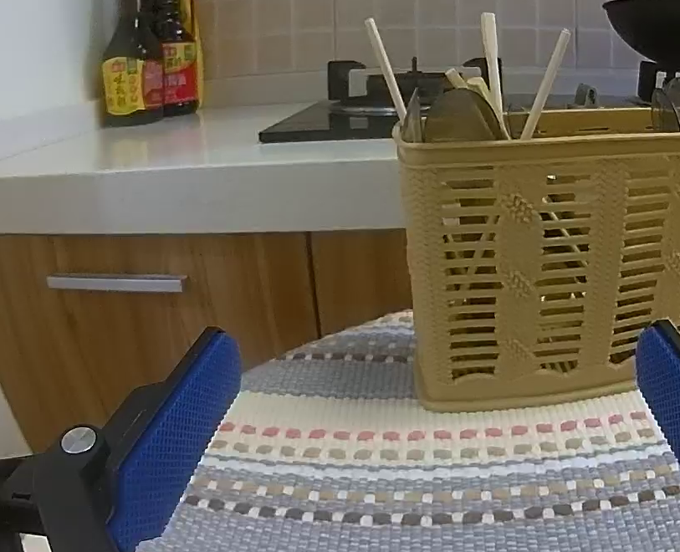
Prompt: Is it pixel <139, 444> or the tan plastic utensil basket near <574, 256> that's farther from the camera?
Response: The tan plastic utensil basket near <574, 256>

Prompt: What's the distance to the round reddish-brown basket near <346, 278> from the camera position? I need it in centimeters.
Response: I can't tell, because I don't see any round reddish-brown basket.

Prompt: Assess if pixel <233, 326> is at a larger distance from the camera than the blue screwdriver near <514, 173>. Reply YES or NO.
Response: I can't answer that: there isn't a blue screwdriver in the photo.

Prompt: In three-dimensional space, how far apart are pixel <513, 268> and the white kitchen counter near <147, 172>? I need it in centimeters.
Response: Roughly 27.1 cm

